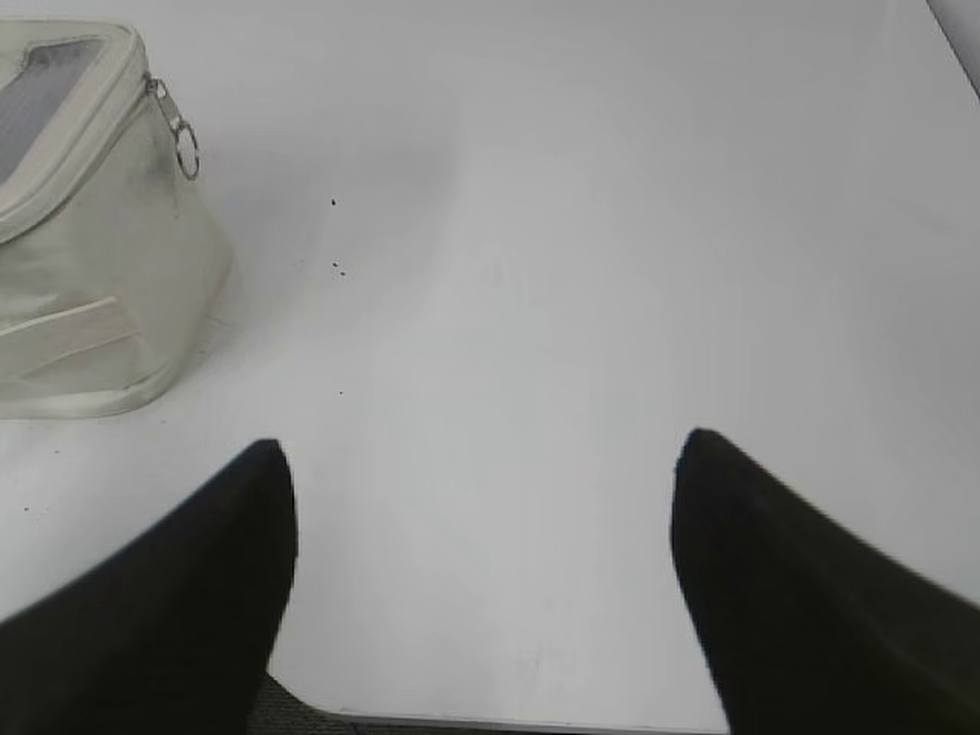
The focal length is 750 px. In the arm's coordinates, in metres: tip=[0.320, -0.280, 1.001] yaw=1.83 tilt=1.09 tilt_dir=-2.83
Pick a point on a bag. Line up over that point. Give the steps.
Bag: pixel (92, 261)
Spot straight below the gripper: below the image
Offset right in the image ≈ -0.177 m
Offset up in the image ≈ 0.175 m
Image right, in the arm's axes = (cos(yaw), sin(yaw)) = (cos(1.83), sin(1.83)) = (-0.256, 0.967)
Image up, in the arm's axes = (-sin(yaw), cos(yaw)) = (-0.967, -0.256)
Move = offset right · image right + offset up · image up = -0.177 · (-0.256, 0.967) + 0.175 · (-0.967, -0.256) = (-0.124, -0.216) m
New position = tip + move = (0.320, -0.280) + (-0.124, -0.216) = (0.196, -0.496) m
Distance to move = √((-0.124)² + (-0.216)²) = 0.249 m
Lined up before the move (within 0.02 m)? 0.249 ≥ 0.02, so no
